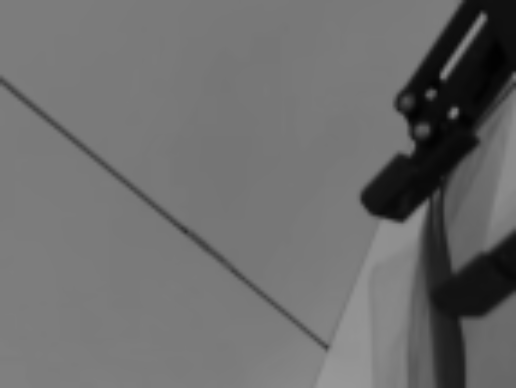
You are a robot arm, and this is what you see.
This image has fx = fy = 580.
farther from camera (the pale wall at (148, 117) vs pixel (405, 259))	pixel (405, 259)
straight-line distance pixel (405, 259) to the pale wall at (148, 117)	9.6 in
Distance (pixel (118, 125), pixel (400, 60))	12.7 in
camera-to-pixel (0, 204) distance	12.9 in
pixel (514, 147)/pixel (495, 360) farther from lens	pixel (514, 147)
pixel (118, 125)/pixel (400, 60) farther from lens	pixel (400, 60)
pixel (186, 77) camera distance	16.4 in
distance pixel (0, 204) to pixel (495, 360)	12.5 in
